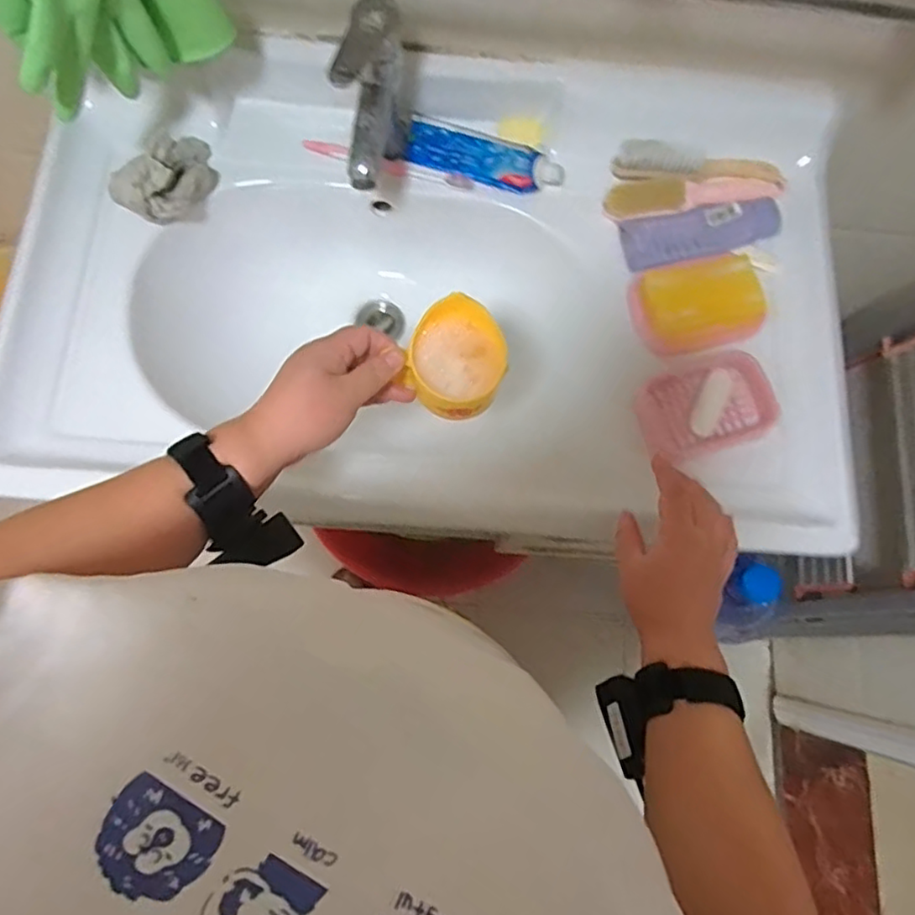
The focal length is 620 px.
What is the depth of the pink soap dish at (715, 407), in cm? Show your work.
Endpoints: (639, 427), (770, 382)
Actual size ≈ 13.3 cm
Size in pixels = sqrt((770 - 639)^2 + (427 - 382)^2) = 139 px
Depth = focal length * actual size / size in pixels = 620 * 13.3 / 139 = 59.3 cm
